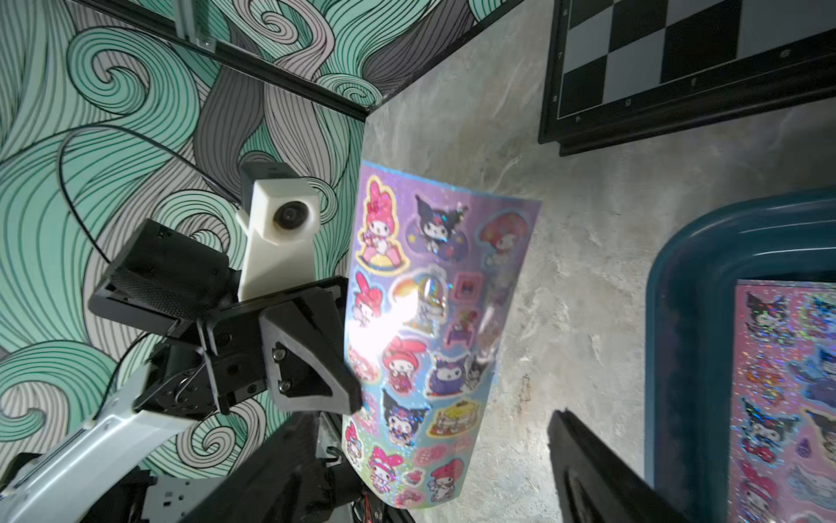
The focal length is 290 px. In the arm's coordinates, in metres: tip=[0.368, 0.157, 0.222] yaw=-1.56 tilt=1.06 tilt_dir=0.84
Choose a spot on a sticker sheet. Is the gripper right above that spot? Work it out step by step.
Sticker sheet: pixel (439, 246)
Going straight down, the gripper lands at: (657, 360)
Gap right in the image ≈ 0.005 m (measured parallel to the ground, though from here the point appears left of the landing spot)
Gap up in the image ≈ 0.055 m
Image right, in the arm's axes = (cos(yaw), sin(yaw)) = (cos(-1.56), sin(-1.56)) = (0.011, -1.000)
Image up, in the arm's axes = (-sin(yaw), cos(yaw)) = (1.000, 0.011)
Move = gap right × image right + gap up × image up = 0.005 × (0.011, -1.000) + 0.055 × (1.000, 0.011) = (0.055, -0.004) m
New position = tip + move = (0.368, 0.157) + (0.055, -0.004) = (0.423, 0.153) m
Distance to move = √(0.055² + (-0.004)²) = 0.055 m
Lined up (within 0.02 m)? 0.055 ≥ 0.02, so no
